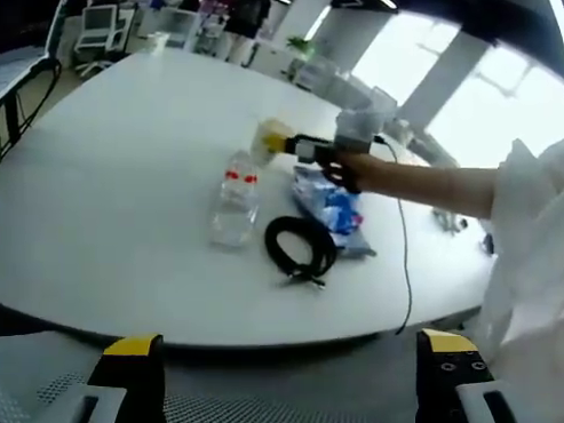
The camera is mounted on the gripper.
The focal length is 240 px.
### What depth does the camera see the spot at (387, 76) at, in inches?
129 inches

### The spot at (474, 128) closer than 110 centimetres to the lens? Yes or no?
No

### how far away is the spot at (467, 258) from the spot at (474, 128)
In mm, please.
2145 millimetres

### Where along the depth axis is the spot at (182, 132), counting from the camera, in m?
0.44 metres

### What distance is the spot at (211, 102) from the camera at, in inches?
23 inches

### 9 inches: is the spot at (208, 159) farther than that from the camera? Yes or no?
Yes

